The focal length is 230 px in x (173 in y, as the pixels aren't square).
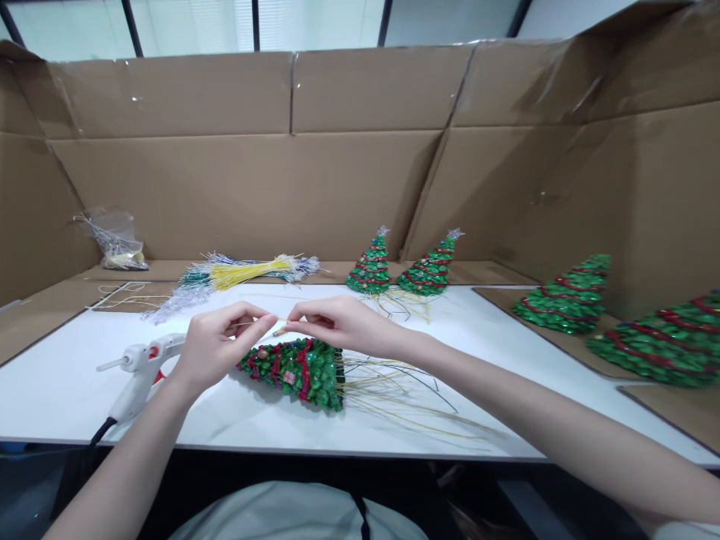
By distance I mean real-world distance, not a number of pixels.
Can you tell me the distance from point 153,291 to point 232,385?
0.365 m

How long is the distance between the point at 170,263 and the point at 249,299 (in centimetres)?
35.9

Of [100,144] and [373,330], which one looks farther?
[100,144]

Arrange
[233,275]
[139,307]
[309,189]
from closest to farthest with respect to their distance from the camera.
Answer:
[139,307] → [233,275] → [309,189]

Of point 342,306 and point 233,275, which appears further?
point 233,275

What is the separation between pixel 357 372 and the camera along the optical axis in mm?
346

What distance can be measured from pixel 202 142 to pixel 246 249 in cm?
38.1

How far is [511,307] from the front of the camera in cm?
61.9

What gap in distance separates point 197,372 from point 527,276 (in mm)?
861

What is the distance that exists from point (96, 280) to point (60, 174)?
1.224 ft

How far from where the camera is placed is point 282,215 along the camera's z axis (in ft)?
2.075

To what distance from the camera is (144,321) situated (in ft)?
1.108

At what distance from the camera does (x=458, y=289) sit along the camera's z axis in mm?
671

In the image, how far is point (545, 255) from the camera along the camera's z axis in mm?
810

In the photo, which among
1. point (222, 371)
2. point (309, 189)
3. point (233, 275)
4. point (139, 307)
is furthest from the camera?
point (309, 189)

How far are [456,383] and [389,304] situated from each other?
316 mm

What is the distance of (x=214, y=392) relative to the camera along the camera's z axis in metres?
0.263

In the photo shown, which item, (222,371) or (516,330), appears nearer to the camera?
(222,371)

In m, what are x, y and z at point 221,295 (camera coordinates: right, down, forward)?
(-0.308, 0.081, 0.476)

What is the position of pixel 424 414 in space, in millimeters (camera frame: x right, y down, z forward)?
(69, 223, 321)

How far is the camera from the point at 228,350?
0.186 metres

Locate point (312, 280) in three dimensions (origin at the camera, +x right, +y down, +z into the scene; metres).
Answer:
(-0.116, 0.035, 0.600)

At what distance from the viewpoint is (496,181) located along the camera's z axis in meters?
0.739
